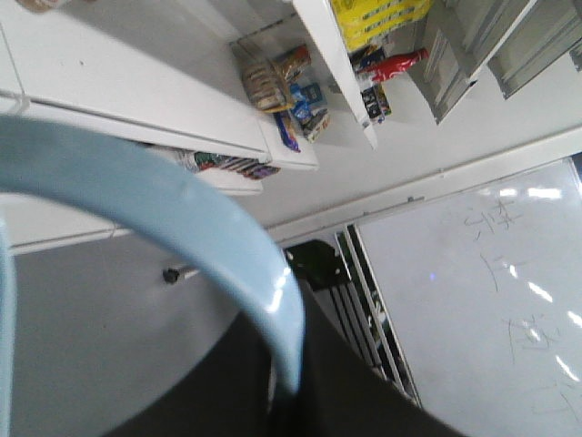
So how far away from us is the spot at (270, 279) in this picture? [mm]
87 mm
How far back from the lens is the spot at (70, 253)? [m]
1.424 m
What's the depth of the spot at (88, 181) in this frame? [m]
0.070 m
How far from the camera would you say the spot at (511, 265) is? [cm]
180.2 cm
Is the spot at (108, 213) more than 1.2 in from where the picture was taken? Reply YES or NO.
YES
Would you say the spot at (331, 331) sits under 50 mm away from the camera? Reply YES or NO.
NO
